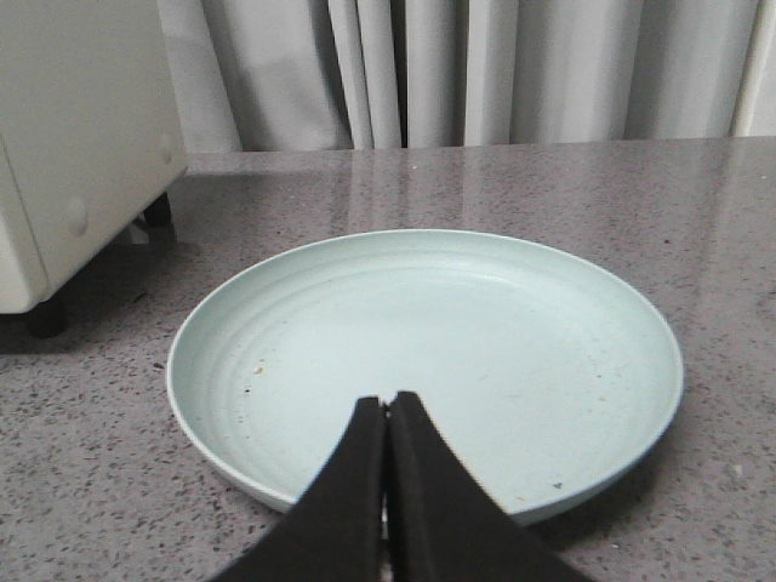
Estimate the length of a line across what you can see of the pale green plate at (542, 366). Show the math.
True size ~ 18.8 cm
Edges: (169, 360), (681, 386)
Apparent size = sqrt((681 - 169)**2 + (386 - 360)**2) = 513 px
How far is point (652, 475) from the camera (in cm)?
20.6
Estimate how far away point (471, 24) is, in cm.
55.6
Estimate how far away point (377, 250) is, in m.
0.336
